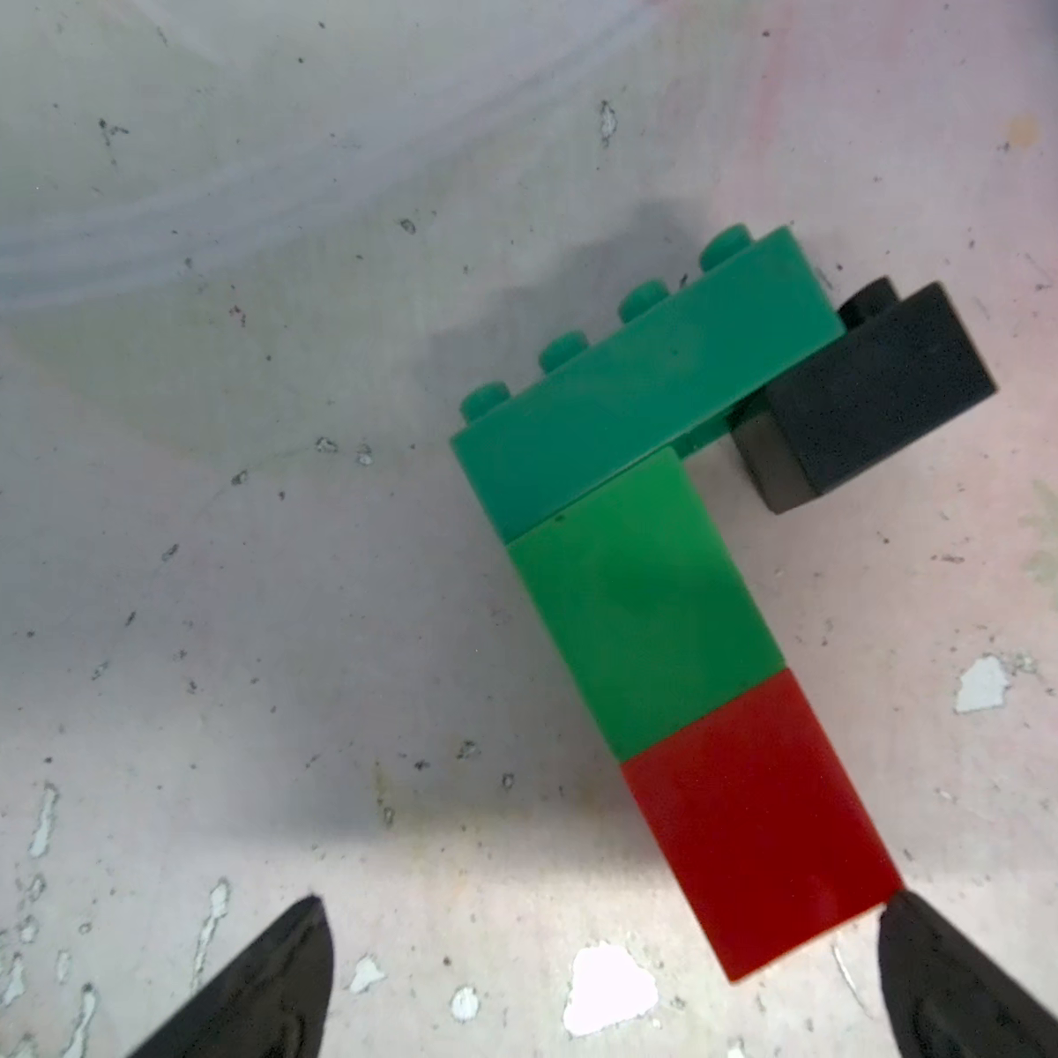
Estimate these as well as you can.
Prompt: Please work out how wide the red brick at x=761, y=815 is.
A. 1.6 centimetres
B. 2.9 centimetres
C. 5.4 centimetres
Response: B

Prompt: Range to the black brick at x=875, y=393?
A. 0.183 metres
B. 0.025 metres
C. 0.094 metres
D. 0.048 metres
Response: C

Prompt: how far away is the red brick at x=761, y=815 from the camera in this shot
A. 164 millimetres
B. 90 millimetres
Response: B

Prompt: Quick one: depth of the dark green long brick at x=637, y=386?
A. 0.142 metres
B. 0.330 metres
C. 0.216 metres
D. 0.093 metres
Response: D

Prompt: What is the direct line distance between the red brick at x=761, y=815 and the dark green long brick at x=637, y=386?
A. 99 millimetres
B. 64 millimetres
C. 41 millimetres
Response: B

